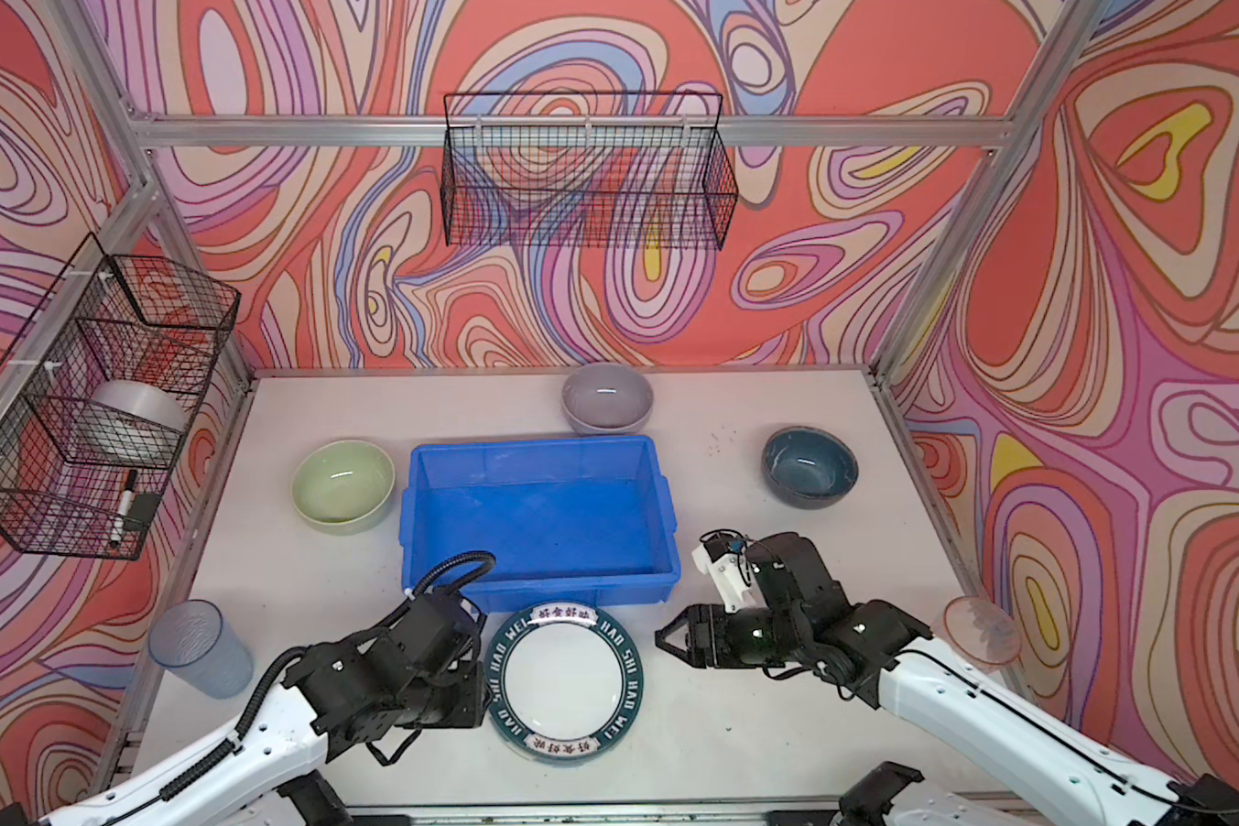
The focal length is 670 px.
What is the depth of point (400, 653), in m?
0.598
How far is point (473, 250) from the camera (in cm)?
109.8
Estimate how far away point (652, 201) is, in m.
1.047
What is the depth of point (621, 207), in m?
1.048
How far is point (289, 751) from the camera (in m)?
0.500
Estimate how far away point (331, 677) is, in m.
0.550
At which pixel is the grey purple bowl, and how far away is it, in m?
(607, 396), 1.157 m
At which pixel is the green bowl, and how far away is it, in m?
(339, 486), 1.053 m
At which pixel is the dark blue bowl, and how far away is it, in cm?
(808, 468), 109.0 cm
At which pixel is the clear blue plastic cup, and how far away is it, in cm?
(218, 657), 75.6 cm
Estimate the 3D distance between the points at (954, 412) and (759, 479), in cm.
34.3
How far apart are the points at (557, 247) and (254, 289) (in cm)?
51.8
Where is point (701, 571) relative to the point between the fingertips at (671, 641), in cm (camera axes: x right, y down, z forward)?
2.7, -9.0, -3.2
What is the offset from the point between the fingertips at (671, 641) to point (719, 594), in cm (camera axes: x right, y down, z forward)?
3.8, -7.3, -7.0
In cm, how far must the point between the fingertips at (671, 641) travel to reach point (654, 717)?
11.6
